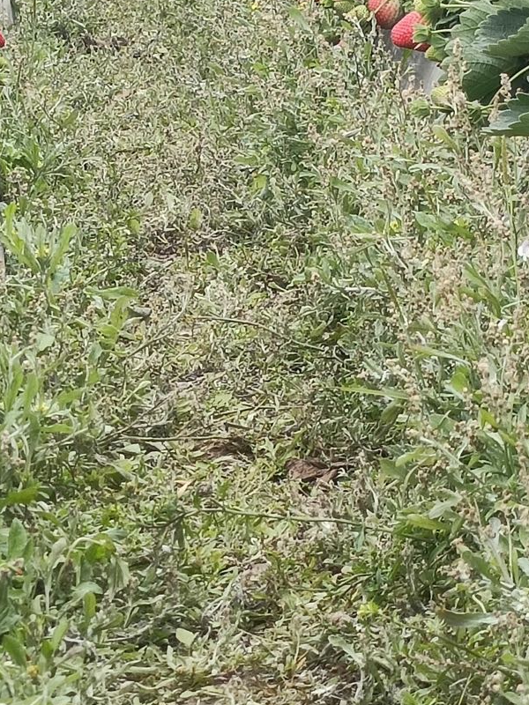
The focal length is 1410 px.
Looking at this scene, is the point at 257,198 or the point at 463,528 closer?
the point at 463,528

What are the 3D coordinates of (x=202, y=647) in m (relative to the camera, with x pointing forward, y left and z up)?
(2.93, 0.13, -0.62)

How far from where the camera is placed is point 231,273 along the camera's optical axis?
186 inches

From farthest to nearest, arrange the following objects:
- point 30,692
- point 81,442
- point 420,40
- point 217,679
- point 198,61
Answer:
point 198,61
point 420,40
point 81,442
point 217,679
point 30,692

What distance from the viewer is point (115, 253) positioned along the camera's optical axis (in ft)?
15.6

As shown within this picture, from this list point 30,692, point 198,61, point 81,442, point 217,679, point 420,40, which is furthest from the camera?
point 198,61

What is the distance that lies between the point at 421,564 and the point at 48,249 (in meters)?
1.75

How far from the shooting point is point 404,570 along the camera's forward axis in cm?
301

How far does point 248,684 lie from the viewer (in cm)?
289

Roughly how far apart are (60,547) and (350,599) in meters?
0.64

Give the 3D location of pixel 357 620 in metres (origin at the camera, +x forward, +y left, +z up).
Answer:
(2.94, -0.20, -0.56)

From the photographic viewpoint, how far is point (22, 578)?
9.17 ft

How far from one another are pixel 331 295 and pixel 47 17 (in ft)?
12.9

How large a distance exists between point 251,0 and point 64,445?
4180 millimetres

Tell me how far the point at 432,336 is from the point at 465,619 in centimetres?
93

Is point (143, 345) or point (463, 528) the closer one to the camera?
point (463, 528)

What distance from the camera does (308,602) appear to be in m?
3.05

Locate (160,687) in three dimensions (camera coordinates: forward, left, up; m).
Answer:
(2.80, 0.21, -0.68)

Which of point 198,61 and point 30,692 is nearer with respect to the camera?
point 30,692

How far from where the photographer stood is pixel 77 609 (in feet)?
9.61

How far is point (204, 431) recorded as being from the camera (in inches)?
150

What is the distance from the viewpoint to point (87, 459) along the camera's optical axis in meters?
3.54

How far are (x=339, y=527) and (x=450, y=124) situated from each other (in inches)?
44.4
